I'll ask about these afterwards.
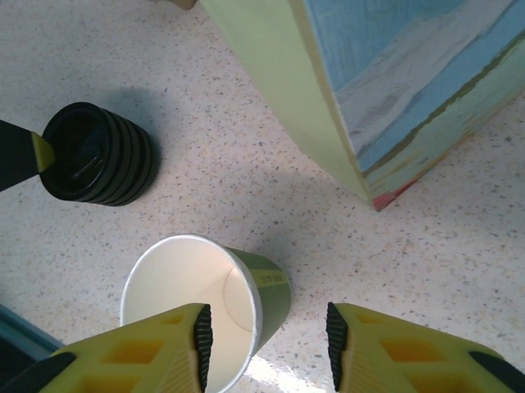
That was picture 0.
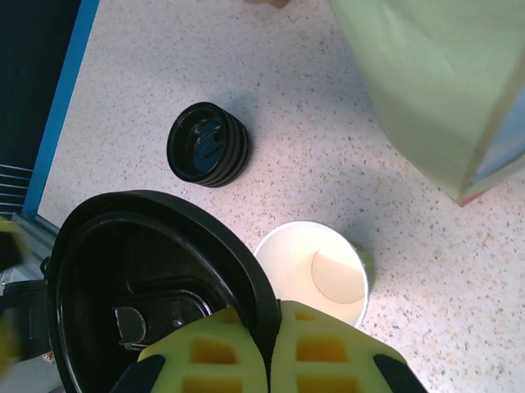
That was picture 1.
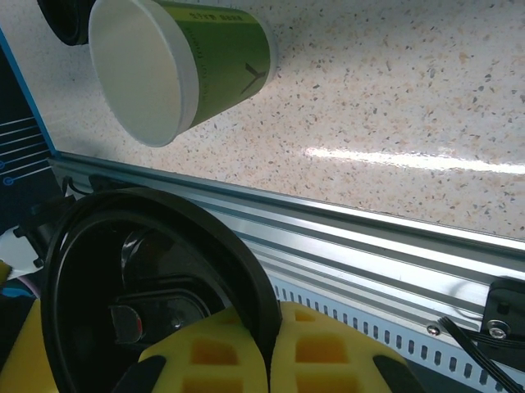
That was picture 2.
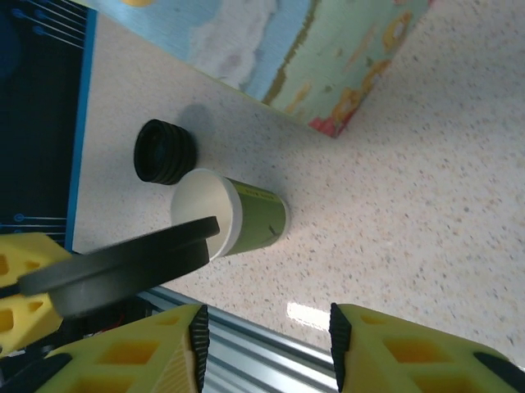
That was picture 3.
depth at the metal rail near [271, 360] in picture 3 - 37 centimetres.
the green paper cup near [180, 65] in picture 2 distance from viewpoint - 17 centimetres.
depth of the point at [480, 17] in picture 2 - 17 centimetres.
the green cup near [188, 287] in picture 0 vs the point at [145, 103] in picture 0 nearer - The green cup near [188, 287] in picture 0.
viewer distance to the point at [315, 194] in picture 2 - 29 centimetres.
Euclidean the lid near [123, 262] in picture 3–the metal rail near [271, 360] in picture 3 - 30 centimetres.
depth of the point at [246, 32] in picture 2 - 22 centimetres.
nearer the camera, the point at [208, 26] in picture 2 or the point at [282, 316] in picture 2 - The point at [282, 316] in picture 2.
